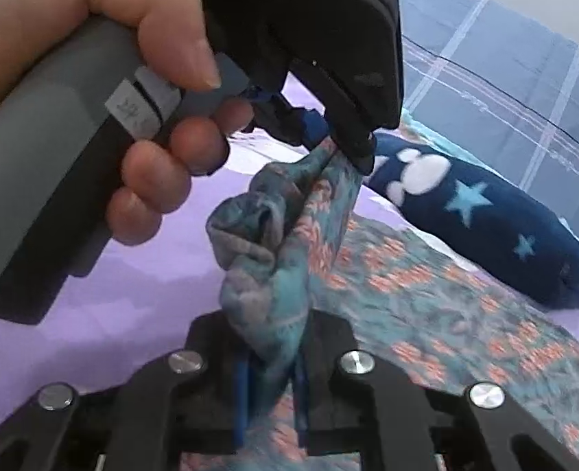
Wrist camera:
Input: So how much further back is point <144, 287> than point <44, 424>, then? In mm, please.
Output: 162
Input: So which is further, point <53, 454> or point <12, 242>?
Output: point <12, 242>
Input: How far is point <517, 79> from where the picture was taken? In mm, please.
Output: 851
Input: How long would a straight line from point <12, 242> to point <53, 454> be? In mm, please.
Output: 50
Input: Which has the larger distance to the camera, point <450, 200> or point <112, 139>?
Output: point <450, 200>
